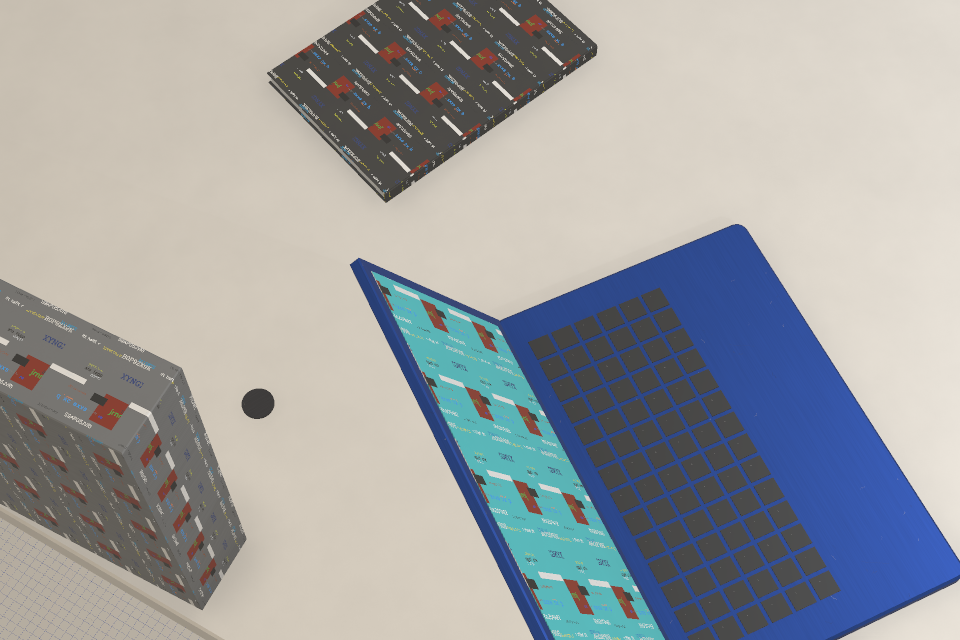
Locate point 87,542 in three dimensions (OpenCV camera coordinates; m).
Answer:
(-0.270, 0.153, 1.053)

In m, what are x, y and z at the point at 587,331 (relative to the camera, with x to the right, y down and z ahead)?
(0.080, 0.009, 1.144)

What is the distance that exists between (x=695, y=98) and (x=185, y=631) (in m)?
0.835

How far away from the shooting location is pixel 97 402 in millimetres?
828

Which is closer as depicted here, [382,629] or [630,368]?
[382,629]

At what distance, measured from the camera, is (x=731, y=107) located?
1.257m

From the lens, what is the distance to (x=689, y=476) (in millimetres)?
1089

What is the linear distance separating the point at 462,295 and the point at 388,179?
0.375 ft

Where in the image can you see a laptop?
[666, 454]

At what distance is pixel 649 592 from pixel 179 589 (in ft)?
1.049

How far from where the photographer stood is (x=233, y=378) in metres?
1.139

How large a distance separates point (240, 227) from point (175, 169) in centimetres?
7.8

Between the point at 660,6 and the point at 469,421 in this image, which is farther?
the point at 660,6

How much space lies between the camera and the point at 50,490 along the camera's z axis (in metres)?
0.973

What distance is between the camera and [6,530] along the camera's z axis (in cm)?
173.1

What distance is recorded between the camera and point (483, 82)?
1252mm

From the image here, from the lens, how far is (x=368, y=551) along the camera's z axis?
1075 mm

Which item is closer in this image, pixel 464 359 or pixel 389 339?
pixel 389 339
